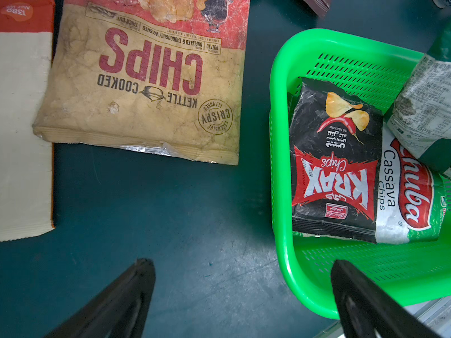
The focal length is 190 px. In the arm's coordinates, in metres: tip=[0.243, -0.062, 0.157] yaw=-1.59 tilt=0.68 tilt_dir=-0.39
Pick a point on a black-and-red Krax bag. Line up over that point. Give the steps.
Black-and-red Krax bag: pixel (335, 164)
Going straight down, the gripper lands at: (210, 227)
Gap right in the image ≈ 0.149 m
Gap up in the image ≈ 0.072 m
Image right, in the arm's axes = (cos(yaw), sin(yaw)) = (cos(-1.59), sin(-1.59)) = (-0.019, -1.000)
Image up, in the arm's axes = (-sin(yaw), cos(yaw)) = (1.000, -0.019)
Move = gap right × image right + gap up × image up = 0.149 × (-0.019, -1.000) + 0.072 × (1.000, -0.019) = (0.069, -0.150) m
New position = tip + move = (0.243, -0.062) + (0.069, -0.150) = (0.312, -0.212) m
Length of the move = √(0.069² + (-0.150)²) = 0.165 m
Lined up to begin with (within 0.02 m)? 0.165 ≥ 0.02, so no
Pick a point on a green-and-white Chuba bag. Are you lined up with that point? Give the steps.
Green-and-white Chuba bag: pixel (408, 190)
Going straight down, the gripper lands at: (210, 227)
Gap right in the image ≈ 0.271 m
Gap up in the image ≈ 0.041 m
Image right, in the arm's axes = (cos(yaw), sin(yaw)) = (cos(-1.59), sin(-1.59)) = (-0.019, -1.000)
Image up, in the arm's axes = (-sin(yaw), cos(yaw)) = (1.000, -0.019)
Move = gap right × image right + gap up × image up = 0.271 × (-0.019, -1.000) + 0.041 × (1.000, -0.019) = (0.036, -0.272) m
New position = tip + move = (0.243, -0.062) + (0.036, -0.272) = (0.279, -0.334) m
Length of the move = √(0.036² + (-0.272)²) = 0.274 m
Lined up (within 0.02 m)? 0.274 ≥ 0.02, so no
